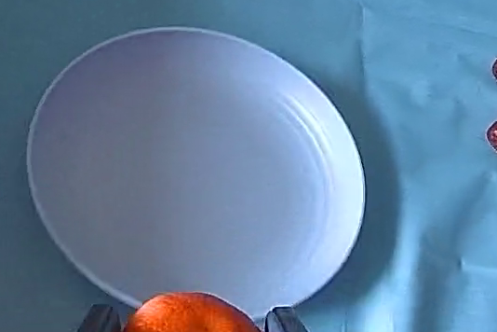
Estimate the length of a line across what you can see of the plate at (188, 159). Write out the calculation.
Actual size: about 19.0 cm
Edge pixels: (28, 152), (363, 187)
Apparent size = sqrt((363 - 28)^2 + (187 - 152)^2) = 337 px
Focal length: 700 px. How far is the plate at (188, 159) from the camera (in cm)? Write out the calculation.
Distance from the camera = focal length * actual size / apparent size = 700 * 19.0 / 337 = 39.5 cm
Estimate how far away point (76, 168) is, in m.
0.374
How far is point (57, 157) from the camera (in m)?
0.370
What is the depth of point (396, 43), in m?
0.494
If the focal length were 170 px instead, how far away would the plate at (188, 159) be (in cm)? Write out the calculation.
Distance from the camera = focal length * actual size / apparent size = 170 * 19.0 / 337 = 9.6 cm
